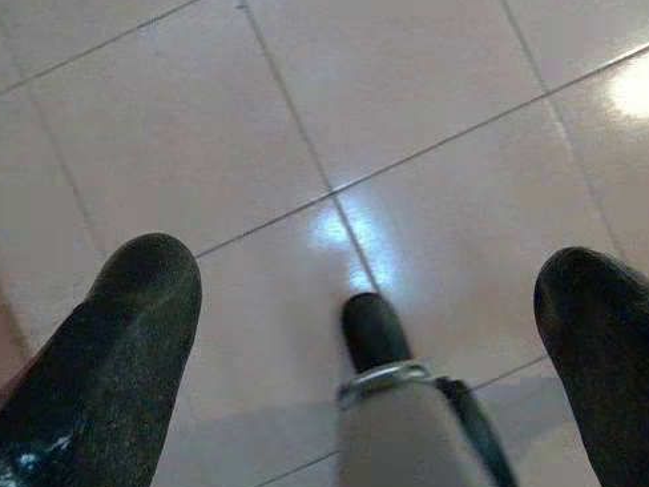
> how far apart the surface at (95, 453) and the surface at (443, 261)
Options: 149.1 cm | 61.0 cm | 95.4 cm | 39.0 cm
61.0 cm
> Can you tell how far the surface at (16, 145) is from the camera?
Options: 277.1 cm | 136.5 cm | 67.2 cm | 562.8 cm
67.2 cm
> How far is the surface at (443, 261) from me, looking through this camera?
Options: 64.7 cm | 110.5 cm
64.7 cm
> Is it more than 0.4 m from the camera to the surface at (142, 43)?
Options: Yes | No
Yes
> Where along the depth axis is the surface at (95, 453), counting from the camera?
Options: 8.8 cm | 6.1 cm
6.1 cm
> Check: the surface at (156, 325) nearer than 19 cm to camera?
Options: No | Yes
Yes
